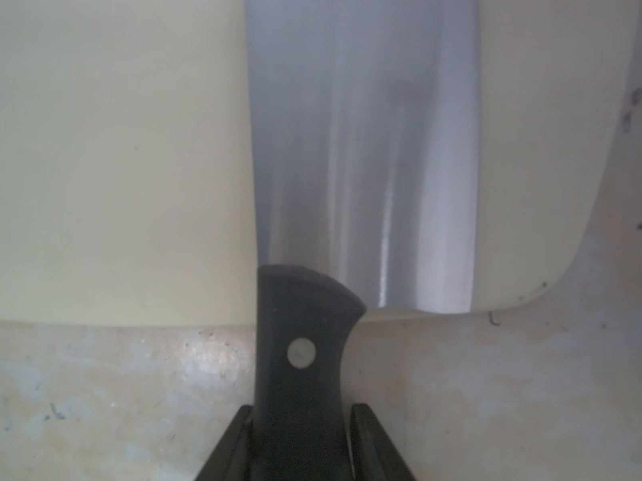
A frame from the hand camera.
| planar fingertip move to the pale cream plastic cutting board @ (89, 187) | 7.3 centimetres left; 6.4 centimetres up |
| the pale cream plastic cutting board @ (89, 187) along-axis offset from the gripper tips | 2.7 centimetres |
